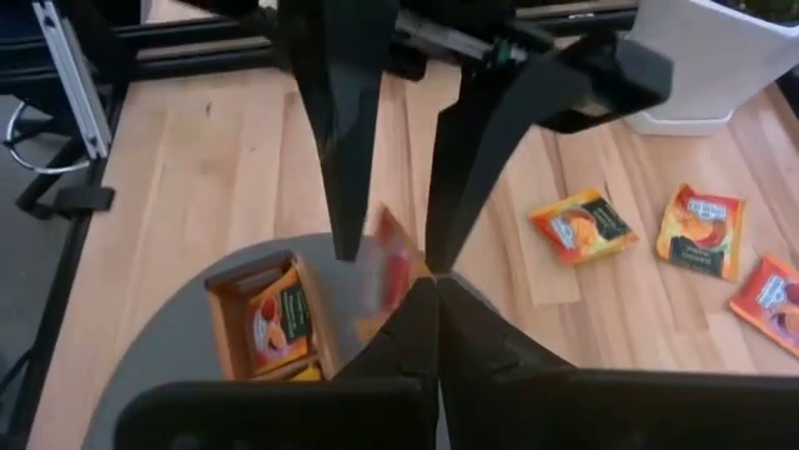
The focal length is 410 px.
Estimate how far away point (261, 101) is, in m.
0.461
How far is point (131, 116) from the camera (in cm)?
46.8
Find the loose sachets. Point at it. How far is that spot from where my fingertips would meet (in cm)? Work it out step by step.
Where the fingertips would meet: at (435, 296), depth ≈ 10.9 cm
Loose sachets: at (582, 225), depth ≈ 36.3 cm
Ahead = object depth - fingertip depth = 36.3 - 10.9 = 25.4 cm
Right of the fingertips ≈ 15.7 cm
Down from the fingertips ≈ -2.0 cm
Total distance = √(ahead² + right² + down²) = √(25.4² + 15.7² + (-2.0)²) = 29.9 cm
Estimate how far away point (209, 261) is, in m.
0.384
